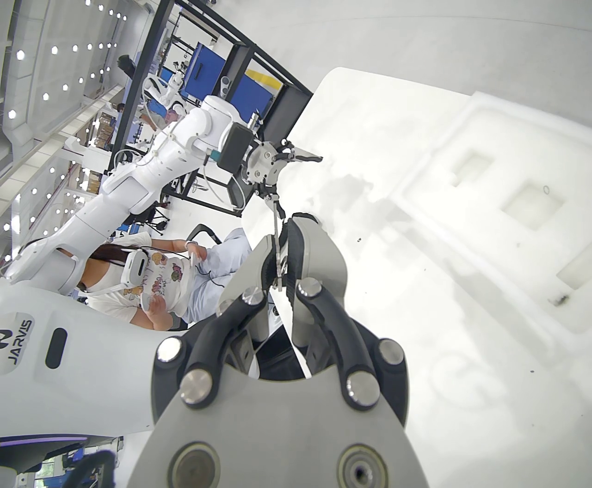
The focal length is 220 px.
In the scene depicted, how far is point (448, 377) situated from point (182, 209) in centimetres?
379.5

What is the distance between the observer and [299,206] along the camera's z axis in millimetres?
619

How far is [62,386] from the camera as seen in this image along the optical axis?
338mm

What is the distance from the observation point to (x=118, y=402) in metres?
0.383

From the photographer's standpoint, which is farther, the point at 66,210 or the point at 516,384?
the point at 66,210

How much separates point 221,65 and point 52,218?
524.4cm

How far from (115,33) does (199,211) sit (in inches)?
190.64

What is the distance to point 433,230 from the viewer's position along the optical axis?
31.6 centimetres

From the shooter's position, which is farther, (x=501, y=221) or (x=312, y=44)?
(x=312, y=44)

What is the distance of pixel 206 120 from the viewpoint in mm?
409

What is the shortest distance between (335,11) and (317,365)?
2616mm

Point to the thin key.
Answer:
[278,231]

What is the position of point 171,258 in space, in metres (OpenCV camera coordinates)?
(-0.565, 0.108, 1.053)

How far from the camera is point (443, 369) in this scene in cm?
30.0

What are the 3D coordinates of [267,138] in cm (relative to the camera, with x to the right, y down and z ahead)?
(-13.3, -57.2, 128.5)

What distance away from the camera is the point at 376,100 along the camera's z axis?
1.621ft

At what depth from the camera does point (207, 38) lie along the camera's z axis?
12.008 feet

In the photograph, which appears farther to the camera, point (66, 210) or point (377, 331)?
point (66, 210)
